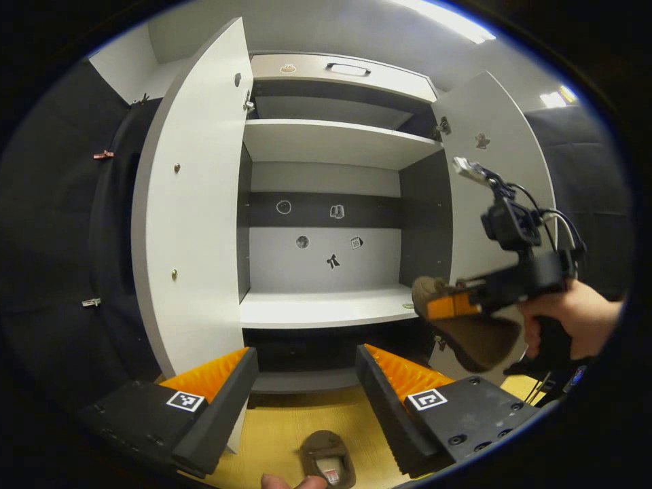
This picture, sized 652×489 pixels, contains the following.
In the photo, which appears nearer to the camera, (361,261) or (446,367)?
(446,367)

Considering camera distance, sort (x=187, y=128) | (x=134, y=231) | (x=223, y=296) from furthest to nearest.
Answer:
(x=223, y=296) → (x=187, y=128) → (x=134, y=231)

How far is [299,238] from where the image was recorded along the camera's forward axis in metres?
0.674

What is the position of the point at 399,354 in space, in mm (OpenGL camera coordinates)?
(225, -362, -540)

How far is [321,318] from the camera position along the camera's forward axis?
419 millimetres

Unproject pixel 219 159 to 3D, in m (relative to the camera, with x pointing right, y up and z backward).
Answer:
(-0.140, 0.132, -0.247)

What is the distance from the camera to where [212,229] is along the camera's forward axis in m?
0.245

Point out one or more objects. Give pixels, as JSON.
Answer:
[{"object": "yellow wooden floor", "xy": [279, 428]}]

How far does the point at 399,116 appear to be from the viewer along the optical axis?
1.840 ft

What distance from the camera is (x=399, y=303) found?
1.676 feet

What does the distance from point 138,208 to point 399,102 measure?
653mm

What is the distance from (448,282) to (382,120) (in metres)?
0.600

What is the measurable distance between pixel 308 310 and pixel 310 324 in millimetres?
66

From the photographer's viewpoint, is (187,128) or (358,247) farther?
(358,247)

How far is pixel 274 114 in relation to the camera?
568mm

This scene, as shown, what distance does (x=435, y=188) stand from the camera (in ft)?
1.704

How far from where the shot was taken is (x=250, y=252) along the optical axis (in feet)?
2.112

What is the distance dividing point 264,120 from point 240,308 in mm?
472
